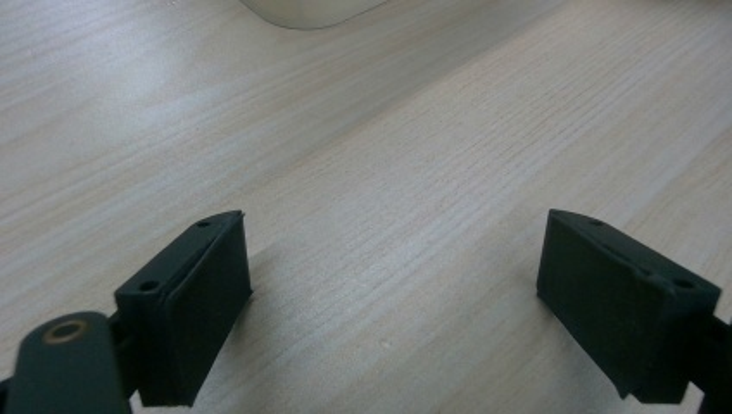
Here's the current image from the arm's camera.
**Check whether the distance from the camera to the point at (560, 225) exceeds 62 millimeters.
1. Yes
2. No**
1

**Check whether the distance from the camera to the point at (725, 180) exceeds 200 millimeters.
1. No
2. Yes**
1

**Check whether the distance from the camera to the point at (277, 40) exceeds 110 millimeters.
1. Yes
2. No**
1

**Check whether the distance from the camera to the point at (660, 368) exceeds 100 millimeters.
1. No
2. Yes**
1

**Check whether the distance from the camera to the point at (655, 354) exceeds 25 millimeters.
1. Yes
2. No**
1

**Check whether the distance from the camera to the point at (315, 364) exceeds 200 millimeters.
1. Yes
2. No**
2

